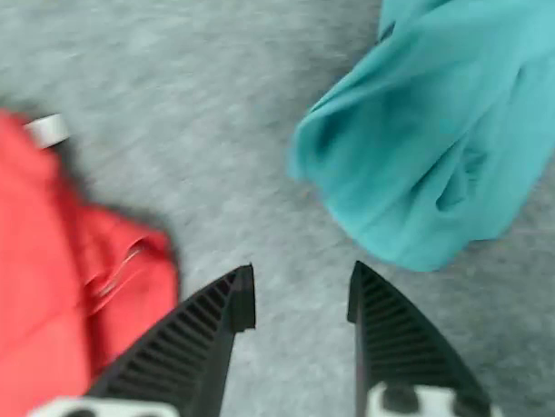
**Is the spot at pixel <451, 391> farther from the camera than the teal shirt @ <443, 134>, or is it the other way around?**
the teal shirt @ <443, 134>

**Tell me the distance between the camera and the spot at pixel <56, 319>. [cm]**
20.6 cm

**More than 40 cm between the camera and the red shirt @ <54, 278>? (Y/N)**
N

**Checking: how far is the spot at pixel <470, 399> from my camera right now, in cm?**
7.6 cm

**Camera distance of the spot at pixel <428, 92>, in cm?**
18.7 cm

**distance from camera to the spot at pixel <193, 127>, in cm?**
21.8 cm

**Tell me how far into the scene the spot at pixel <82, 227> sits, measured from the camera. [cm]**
21.3 cm

